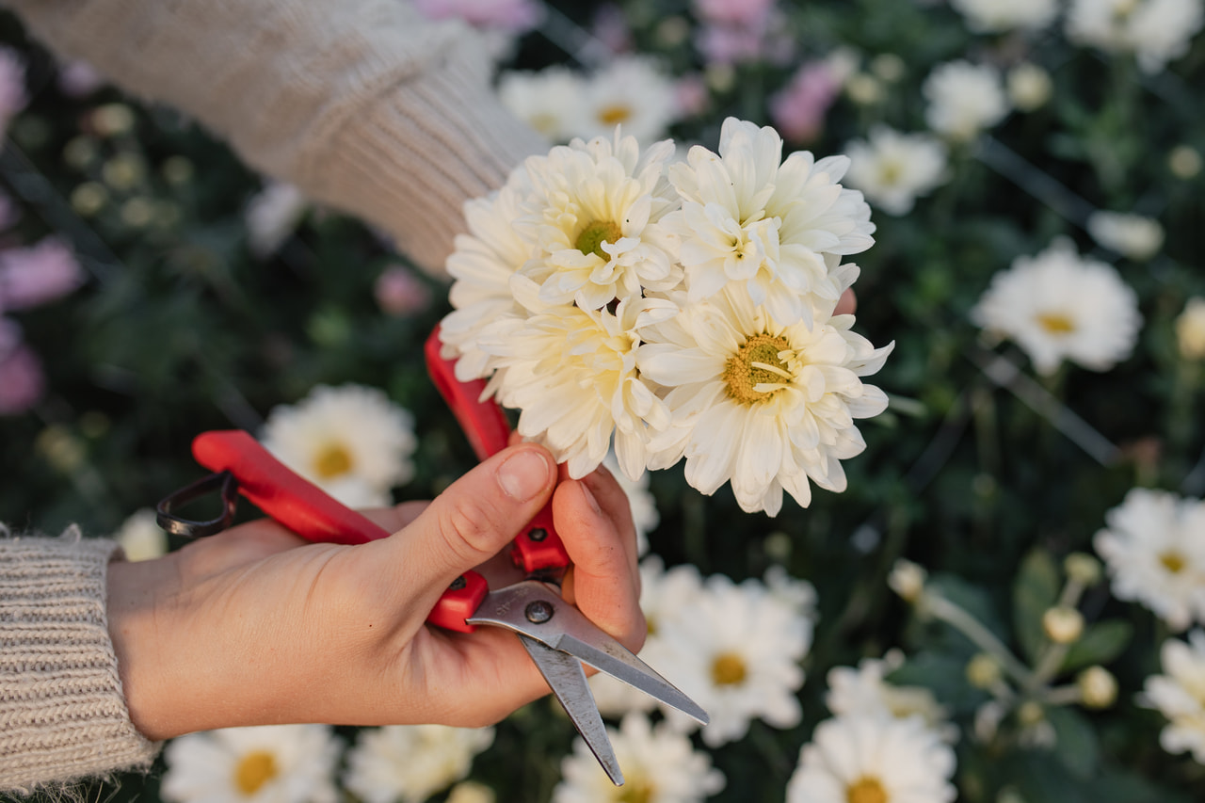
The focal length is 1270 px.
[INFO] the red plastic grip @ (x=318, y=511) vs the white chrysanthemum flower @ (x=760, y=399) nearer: the white chrysanthemum flower
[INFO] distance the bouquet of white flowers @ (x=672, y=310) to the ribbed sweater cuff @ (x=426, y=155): 178 millimeters
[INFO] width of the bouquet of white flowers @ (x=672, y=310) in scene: 111 millimeters
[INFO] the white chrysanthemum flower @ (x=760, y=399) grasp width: 63 millimeters
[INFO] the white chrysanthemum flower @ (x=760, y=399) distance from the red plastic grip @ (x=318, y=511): 146 millimeters
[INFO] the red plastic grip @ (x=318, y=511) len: 101 millimeters
